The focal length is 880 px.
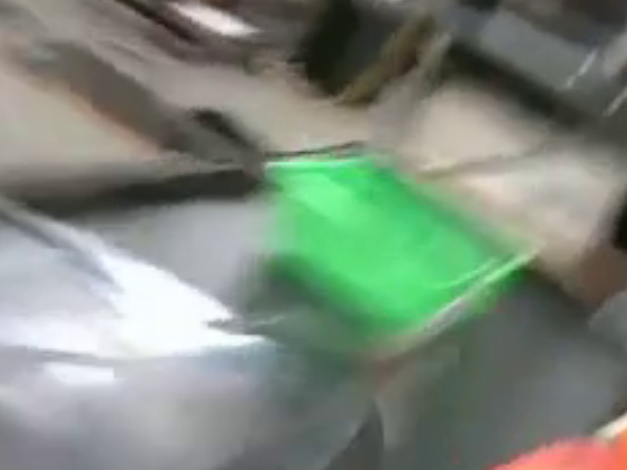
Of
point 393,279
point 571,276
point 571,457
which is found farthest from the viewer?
point 571,276

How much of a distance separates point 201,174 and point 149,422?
0.29 m

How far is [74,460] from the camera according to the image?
361mm

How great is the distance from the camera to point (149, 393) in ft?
1.37

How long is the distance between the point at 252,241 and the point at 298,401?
0.18 meters

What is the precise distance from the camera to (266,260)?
0.60m

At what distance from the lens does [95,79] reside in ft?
10.79

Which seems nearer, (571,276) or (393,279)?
(393,279)

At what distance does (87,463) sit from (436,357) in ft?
0.84

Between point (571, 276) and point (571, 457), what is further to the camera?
point (571, 276)

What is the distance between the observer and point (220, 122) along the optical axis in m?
0.72

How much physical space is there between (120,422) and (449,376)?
0.22 metres

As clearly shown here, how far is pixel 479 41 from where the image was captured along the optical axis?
3.675 ft

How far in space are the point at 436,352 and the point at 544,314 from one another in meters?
0.18

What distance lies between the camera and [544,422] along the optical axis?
1.727 feet

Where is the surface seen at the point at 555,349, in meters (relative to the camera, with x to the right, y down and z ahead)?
(0.184, 0.088, 0.648)

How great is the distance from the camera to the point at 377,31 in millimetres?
4089

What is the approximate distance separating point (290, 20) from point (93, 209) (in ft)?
13.41

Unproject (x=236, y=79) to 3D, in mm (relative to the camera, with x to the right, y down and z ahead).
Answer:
(-310, -671, 3996)

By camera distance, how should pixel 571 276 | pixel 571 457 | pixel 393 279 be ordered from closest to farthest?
pixel 571 457 < pixel 393 279 < pixel 571 276

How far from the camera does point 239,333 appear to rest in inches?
19.50

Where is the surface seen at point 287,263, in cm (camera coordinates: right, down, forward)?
(-1.4, 1.9, 59.8)
